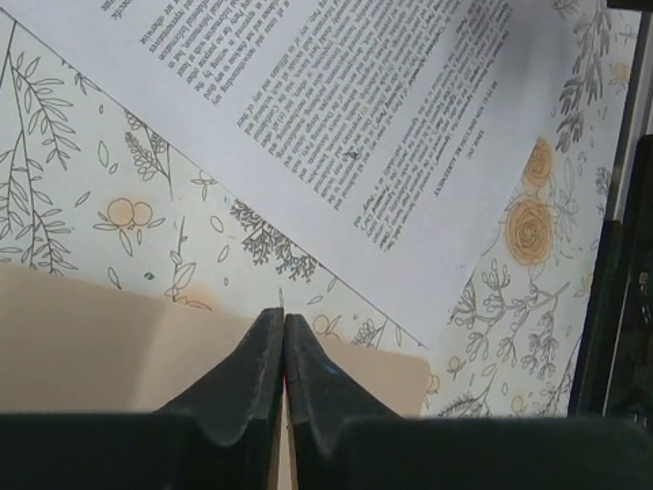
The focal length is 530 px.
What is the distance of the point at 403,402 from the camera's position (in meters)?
0.258

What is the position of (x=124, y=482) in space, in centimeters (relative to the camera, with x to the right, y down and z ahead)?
(-1.2, 1.4, 3.0)

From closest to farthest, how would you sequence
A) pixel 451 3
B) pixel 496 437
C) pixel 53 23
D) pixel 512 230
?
pixel 496 437
pixel 53 23
pixel 451 3
pixel 512 230

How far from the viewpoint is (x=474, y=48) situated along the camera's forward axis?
0.287 m

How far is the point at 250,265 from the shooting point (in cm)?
21.7

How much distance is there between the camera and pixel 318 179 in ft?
0.771

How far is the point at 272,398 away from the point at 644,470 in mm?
61

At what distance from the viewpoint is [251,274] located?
0.714ft

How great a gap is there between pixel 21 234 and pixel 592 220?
31.5 cm

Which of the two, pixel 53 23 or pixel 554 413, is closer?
pixel 53 23

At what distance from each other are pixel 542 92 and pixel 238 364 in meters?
0.279

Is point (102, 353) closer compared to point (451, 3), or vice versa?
point (102, 353)

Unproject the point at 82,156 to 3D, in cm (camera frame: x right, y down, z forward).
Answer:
(-8.7, -3.1, 18.4)

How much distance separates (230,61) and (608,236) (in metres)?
0.264

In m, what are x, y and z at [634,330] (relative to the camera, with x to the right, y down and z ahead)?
(0.195, 0.054, 0.348)

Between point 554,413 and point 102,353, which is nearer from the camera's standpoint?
point 102,353

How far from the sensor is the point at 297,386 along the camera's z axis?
9.0cm

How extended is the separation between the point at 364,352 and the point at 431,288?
49 millimetres

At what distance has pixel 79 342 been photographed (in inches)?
7.16

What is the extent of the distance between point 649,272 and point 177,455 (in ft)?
1.242

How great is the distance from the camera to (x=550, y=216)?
318 millimetres

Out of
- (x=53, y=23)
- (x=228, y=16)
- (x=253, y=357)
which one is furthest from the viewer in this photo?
(x=228, y=16)

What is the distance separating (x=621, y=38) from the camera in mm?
358
